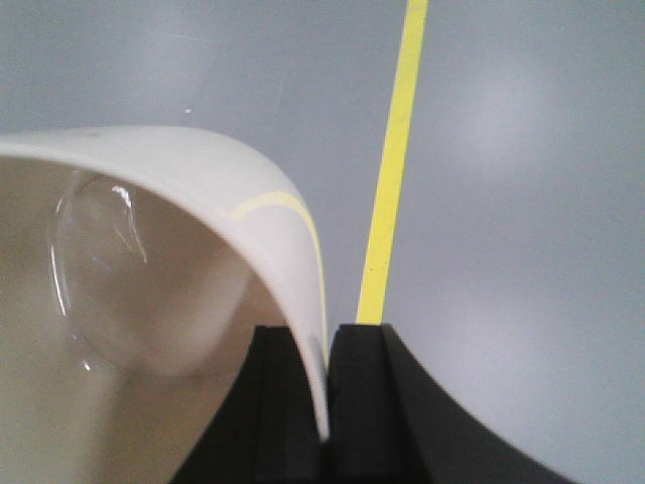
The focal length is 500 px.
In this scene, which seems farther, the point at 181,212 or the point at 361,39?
the point at 361,39

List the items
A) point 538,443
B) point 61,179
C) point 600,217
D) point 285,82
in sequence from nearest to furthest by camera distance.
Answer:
point 61,179
point 538,443
point 600,217
point 285,82

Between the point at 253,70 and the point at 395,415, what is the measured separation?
143.9 cm

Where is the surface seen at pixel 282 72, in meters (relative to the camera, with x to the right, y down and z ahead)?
(-0.111, -0.436, 1.420)

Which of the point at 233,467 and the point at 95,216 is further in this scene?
the point at 95,216

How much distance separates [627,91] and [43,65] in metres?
1.64

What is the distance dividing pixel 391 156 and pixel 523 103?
388mm

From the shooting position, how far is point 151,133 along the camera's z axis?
0.12 metres

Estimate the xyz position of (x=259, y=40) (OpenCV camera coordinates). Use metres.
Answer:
(-0.183, -0.543, 1.470)

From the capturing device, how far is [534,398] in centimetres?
105.1

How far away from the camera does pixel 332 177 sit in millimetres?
1280

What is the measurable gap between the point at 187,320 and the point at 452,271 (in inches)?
41.33

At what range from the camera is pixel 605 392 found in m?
1.05

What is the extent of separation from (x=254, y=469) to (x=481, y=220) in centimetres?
122.0

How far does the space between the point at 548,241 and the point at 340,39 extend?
80.1 cm

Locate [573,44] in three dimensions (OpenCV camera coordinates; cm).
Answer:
(70.6, -50.7, 141.0)

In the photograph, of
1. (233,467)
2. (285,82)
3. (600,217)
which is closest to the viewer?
(233,467)

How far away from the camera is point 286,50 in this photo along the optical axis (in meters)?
1.45

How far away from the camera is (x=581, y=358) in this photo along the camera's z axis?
1081mm

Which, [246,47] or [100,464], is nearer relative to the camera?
[100,464]

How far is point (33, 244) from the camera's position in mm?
166

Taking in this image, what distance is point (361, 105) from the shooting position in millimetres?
1361

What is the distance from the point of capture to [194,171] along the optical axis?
10.2 cm
